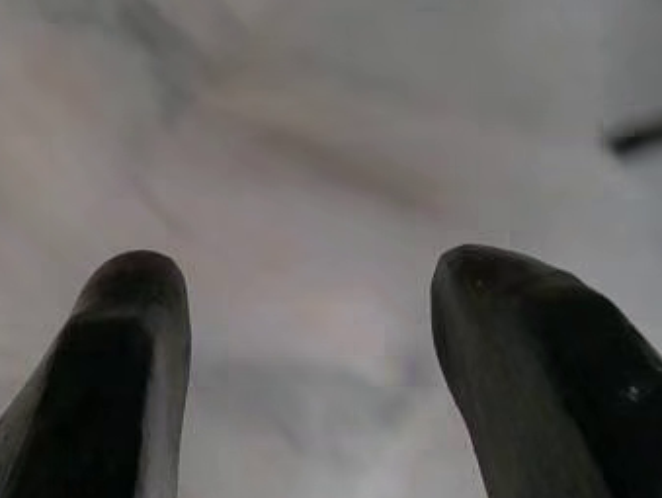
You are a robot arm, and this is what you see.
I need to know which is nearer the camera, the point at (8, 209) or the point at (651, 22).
the point at (8, 209)
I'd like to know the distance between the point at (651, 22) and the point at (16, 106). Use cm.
about 65.9 cm
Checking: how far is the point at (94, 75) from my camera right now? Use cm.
about 77.7 cm
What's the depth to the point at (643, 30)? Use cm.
about 85.8 cm
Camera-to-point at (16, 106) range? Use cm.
about 76.4 cm
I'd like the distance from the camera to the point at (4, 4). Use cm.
about 78.3 cm
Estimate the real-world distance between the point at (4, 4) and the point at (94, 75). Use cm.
about 12.7 cm
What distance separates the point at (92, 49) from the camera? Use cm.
about 78.1 cm
